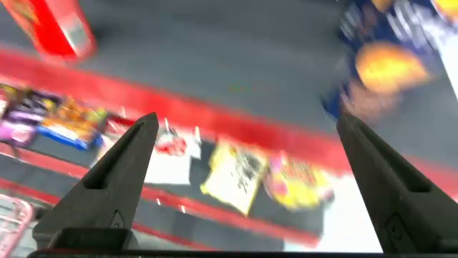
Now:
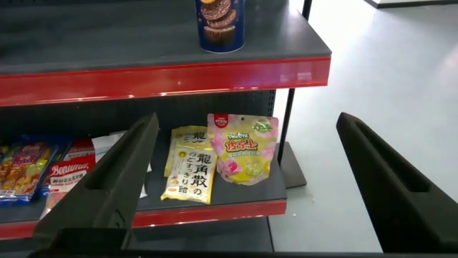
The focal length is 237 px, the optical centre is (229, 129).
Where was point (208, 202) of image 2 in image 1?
[246, 213]
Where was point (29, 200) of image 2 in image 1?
[87, 148]
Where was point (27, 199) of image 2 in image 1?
[85, 146]
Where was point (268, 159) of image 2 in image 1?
[320, 197]
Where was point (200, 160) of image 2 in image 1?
[248, 163]
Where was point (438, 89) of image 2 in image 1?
out of view
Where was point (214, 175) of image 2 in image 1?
[259, 187]
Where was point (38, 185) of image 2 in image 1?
[94, 134]
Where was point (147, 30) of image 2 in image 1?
[260, 51]
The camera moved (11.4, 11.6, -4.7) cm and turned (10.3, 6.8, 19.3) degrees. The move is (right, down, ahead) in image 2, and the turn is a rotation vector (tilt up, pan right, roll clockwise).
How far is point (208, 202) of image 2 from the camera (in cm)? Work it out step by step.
Same point in image 1: (246, 213)
Lens distortion: small
Corrected for the turn = (246, 213) rotated by (-10.3, -6.8, -19.3) degrees = (255, 256)
Parallax in y = 256 − 202 = 54 px
Pixels from centre = 256 − 129 = 127 px
Depth = (focal length × move down − pixels from centre × move ahead) ÷ parallax = (237 × 11.6 − 127 × (-4.7)) ÷ 54 = (2749.2 − (-596.9)) ÷ 54 = 3346.1 ÷ 54 = 62.0 cm
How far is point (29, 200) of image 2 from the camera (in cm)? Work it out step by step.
Same point in image 1: (87, 148)
Lens distortion: small
Corrected for the turn = (87, 148) rotated by (-10.3, -6.8, -19.3) degrees = (62, 253)
Parallax in y = 253 − 200 = 53 px
Pixels from centre = 253 − 129 = 124 px
Depth = (focal length × move down − pixels from centre × move ahead) ÷ parallax = (237 × 11.6 − 124 × (-4.7)) ÷ 53 = (2749.2 − (-582.8)) ÷ 53 = 3332 ÷ 53 = 62.9 cm
